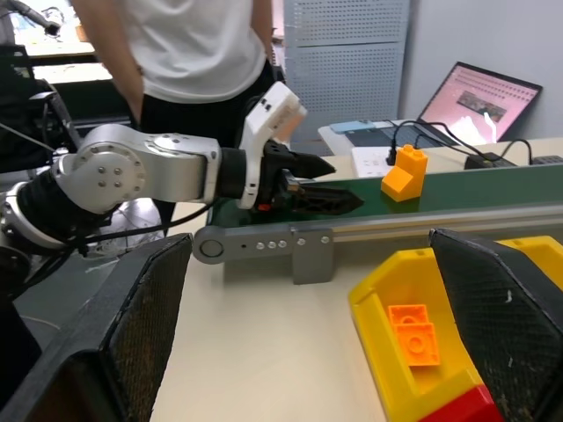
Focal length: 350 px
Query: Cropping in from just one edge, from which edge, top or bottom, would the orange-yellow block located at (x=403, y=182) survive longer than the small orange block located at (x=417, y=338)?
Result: Bottom
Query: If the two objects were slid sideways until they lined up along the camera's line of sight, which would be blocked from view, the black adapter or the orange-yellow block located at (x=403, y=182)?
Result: The black adapter
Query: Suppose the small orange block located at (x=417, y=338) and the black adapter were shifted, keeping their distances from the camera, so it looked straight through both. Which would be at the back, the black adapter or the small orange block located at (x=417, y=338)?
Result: The black adapter
